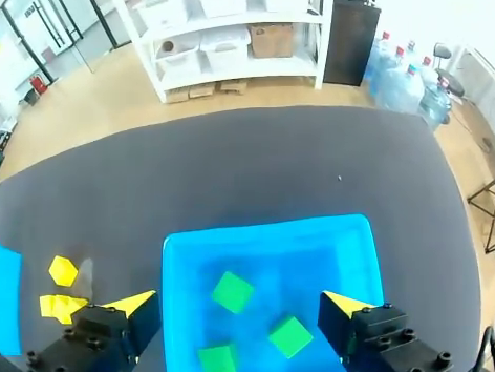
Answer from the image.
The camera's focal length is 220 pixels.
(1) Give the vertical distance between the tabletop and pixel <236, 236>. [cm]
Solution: It's 7.0 centimetres up.
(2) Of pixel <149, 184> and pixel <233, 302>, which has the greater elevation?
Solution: Pixel <233, 302> is higher.
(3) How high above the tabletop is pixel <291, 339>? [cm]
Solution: Its height is 4.0 centimetres.
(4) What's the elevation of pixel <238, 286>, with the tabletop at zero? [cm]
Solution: It's 2.8 centimetres up.
